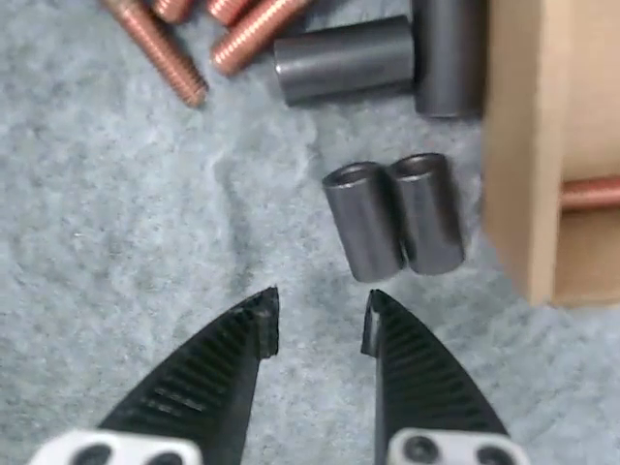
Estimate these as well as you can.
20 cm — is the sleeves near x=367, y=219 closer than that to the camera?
yes
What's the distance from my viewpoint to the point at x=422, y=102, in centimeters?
Roughly 11.5 cm.
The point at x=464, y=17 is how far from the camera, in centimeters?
It's about 10.4 cm away.
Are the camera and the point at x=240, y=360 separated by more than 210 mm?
no
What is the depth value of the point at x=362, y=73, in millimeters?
The camera is 111 mm from the point at x=362, y=73.
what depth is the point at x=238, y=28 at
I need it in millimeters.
Its depth is about 111 mm.
